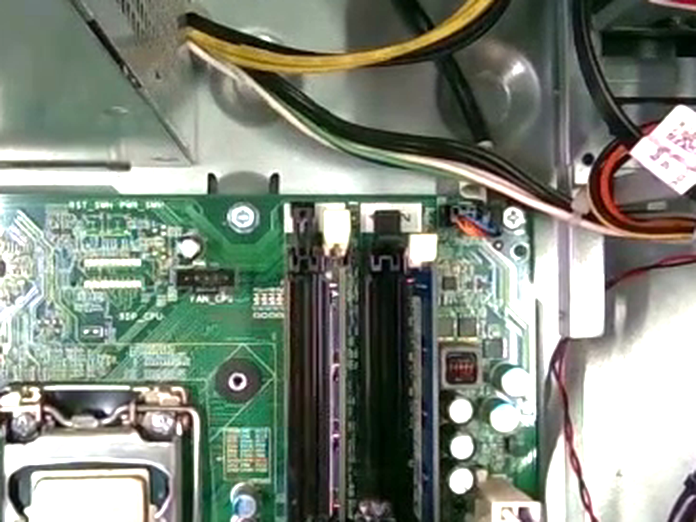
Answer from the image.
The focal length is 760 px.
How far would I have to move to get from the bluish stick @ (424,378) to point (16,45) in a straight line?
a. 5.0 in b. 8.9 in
a.
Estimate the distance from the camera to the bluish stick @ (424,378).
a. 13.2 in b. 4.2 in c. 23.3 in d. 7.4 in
d.
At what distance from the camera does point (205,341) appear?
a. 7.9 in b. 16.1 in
a.
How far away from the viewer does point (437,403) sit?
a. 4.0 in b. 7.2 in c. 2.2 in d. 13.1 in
b.
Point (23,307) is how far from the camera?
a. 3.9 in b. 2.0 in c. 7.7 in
c.
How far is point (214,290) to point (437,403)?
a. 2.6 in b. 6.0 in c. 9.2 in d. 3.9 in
a.
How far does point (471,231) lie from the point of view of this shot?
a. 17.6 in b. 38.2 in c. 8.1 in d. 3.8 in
c.
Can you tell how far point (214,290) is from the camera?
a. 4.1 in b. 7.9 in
b.
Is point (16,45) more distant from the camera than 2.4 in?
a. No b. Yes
b.
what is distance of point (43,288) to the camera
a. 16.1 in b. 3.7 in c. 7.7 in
c.
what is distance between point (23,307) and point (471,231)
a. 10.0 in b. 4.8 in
b.
